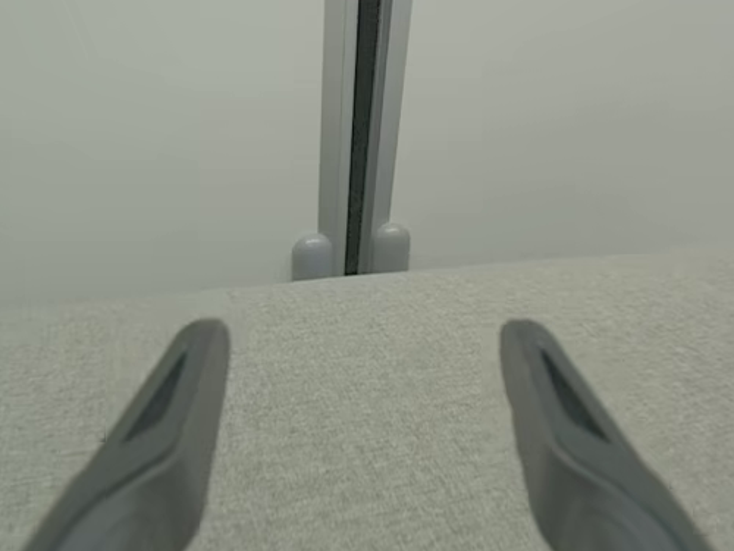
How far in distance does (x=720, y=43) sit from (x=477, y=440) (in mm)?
702

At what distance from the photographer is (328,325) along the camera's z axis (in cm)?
32.0

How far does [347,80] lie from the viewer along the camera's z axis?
67.5cm

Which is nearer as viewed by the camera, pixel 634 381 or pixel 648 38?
pixel 634 381

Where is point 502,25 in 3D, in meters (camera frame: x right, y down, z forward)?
(0.130, -0.239, 0.699)

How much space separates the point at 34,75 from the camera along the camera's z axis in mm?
594

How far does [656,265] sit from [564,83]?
0.390 meters

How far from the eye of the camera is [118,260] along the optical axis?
2.232ft

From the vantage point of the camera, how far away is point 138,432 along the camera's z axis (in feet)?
0.273

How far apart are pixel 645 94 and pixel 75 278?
2.024 ft

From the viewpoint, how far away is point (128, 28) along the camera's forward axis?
60.0 cm

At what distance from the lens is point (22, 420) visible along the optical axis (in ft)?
0.818

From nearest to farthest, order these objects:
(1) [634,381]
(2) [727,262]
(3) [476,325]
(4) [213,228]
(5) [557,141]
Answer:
(1) [634,381] < (3) [476,325] < (2) [727,262] < (4) [213,228] < (5) [557,141]

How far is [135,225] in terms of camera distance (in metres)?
0.671

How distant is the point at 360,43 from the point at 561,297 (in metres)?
0.410

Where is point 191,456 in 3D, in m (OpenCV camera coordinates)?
(-0.021, 0.021, 0.083)

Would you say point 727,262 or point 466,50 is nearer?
point 727,262

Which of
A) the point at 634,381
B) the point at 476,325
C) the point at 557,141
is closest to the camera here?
the point at 634,381

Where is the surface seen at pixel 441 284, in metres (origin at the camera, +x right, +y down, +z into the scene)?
(0.038, 0.004, 0.366)

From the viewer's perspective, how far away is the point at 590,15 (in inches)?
28.30

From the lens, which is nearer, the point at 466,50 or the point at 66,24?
the point at 66,24

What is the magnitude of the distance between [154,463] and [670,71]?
81.4cm

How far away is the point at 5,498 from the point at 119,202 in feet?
1.571
